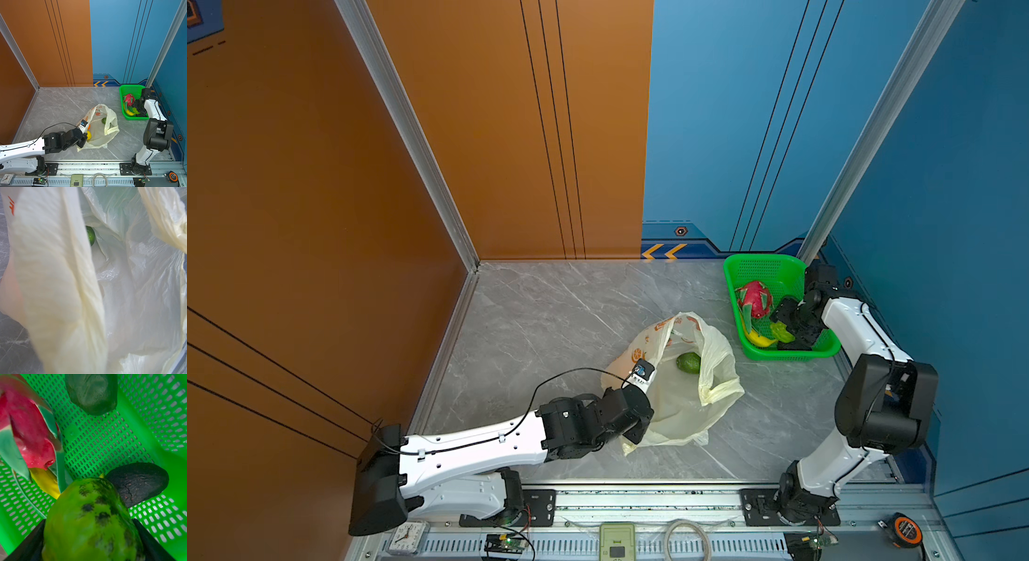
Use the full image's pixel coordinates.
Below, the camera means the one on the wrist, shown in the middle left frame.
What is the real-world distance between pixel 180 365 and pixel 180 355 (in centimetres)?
1.9

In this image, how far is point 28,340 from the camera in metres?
0.22

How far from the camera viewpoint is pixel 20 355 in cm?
20.5

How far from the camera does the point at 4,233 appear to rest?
0.938 ft

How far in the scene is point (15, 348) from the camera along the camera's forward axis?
20.7cm

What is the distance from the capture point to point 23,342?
21.3cm

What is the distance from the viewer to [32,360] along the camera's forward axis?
0.21 meters

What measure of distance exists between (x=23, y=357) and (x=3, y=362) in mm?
37

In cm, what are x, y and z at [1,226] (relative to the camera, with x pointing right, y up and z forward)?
(-28.7, 15.8, 29.2)

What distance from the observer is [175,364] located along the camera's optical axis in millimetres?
265

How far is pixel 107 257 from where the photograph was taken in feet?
1.03

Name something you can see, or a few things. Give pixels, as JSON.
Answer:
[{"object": "green fruit", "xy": [90, 235]}, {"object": "plastic bag", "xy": [138, 284]}]

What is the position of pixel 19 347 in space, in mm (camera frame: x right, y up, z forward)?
(-159, -134, 209)
